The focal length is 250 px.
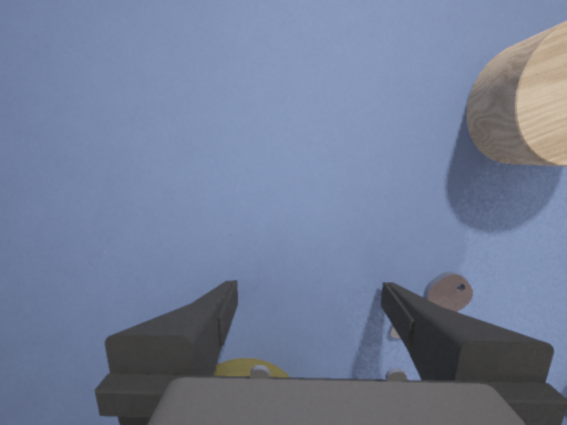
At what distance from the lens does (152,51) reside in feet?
0.32

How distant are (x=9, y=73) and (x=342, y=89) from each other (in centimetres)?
13.1

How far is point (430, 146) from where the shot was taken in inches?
4.24

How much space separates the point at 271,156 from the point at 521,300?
14.1 centimetres

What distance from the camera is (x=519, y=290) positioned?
0.12 m

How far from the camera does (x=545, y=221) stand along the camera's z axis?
116 mm

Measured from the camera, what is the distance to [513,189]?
113 millimetres

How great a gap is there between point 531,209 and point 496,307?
0.05m

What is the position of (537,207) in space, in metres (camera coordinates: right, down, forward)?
(0.116, -0.002, 0.115)

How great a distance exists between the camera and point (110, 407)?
0.217 feet

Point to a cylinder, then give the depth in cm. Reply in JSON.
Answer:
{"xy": [523, 102], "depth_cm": 8.3}

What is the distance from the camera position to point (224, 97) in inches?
4.01

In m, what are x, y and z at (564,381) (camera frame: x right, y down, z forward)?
(0.153, 0.092, 0.137)

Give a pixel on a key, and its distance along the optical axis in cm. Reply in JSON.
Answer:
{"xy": [446, 293], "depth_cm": 12.0}

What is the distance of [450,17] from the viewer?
9.7 cm
